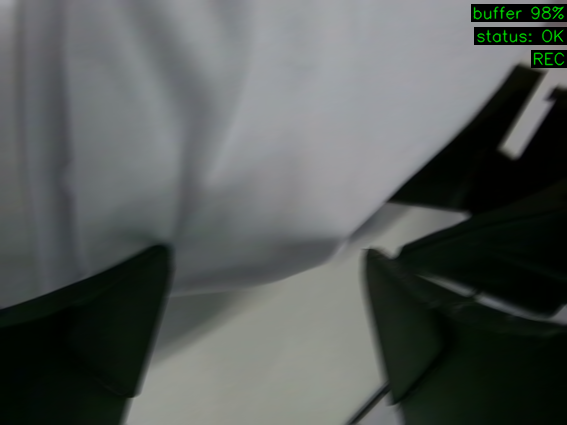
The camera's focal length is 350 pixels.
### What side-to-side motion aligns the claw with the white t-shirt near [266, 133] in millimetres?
right: 1 mm

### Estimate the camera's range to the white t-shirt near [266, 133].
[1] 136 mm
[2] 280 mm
1

